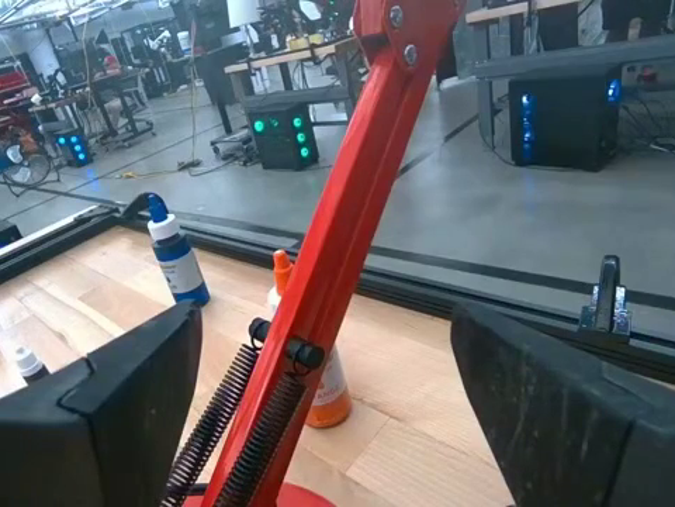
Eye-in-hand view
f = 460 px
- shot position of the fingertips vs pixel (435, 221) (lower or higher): lower
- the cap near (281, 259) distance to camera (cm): 24.9
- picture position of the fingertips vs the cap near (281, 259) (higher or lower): lower
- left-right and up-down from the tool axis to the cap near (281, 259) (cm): left by 1.5 and down by 3.5
